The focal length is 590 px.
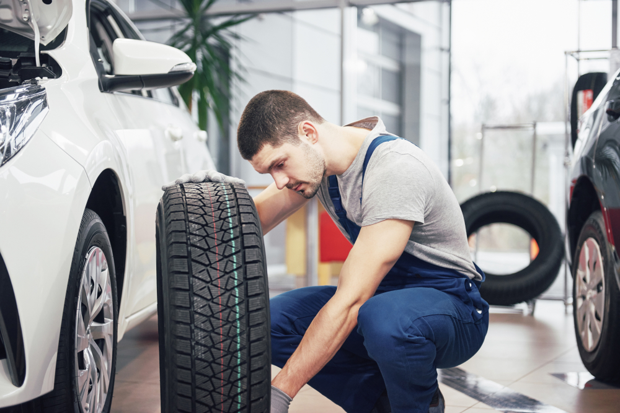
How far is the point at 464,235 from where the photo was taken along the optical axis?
65.1 inches

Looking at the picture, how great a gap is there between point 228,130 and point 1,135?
4.40 metres

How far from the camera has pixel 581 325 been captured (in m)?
2.34

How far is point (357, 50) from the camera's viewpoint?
17.0 feet

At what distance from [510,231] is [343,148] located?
3954 millimetres

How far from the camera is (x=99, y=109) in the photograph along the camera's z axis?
5.13ft

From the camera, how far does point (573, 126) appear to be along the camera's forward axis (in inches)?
117

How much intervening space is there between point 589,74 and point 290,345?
6.88ft

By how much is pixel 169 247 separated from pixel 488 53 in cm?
421

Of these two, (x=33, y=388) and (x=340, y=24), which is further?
(x=340, y=24)

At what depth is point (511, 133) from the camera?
4.97 m

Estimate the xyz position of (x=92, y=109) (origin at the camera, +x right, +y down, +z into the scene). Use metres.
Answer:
(-0.56, -0.25, 1.50)

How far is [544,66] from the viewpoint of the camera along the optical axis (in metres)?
4.69

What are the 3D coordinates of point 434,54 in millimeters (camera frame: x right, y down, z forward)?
(1068, -1304, 5043)

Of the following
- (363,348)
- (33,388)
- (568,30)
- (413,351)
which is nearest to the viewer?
(33,388)

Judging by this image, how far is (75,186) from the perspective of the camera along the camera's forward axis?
122 centimetres

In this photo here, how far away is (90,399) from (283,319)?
554mm

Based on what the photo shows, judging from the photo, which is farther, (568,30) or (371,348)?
(568,30)

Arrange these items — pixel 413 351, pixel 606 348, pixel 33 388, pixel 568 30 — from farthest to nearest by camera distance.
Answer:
pixel 568 30 → pixel 606 348 → pixel 413 351 → pixel 33 388

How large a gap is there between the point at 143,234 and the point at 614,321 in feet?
5.26

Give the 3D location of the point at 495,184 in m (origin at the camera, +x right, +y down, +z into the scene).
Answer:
(1.58, -0.18, 5.02)

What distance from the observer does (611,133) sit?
6.41 feet

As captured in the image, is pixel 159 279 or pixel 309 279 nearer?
pixel 159 279
